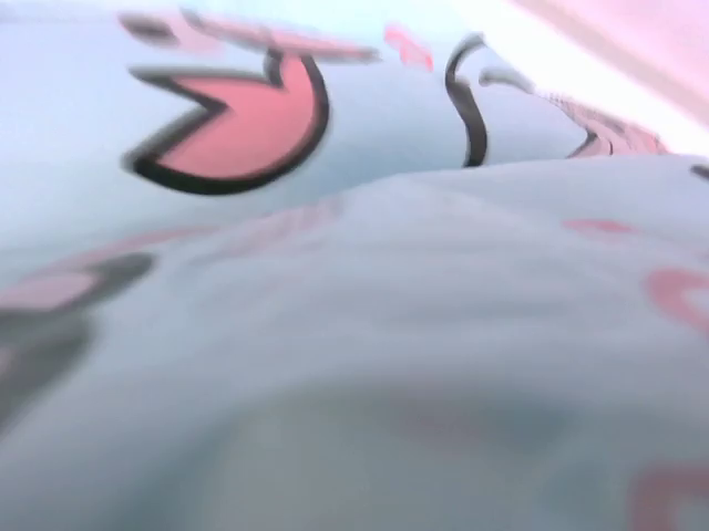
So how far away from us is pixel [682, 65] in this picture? 0.274 meters.
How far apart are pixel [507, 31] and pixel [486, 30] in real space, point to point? 0.014 meters.
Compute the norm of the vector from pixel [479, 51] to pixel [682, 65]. 0.136 meters.
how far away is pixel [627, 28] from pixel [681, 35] 0.032 meters.
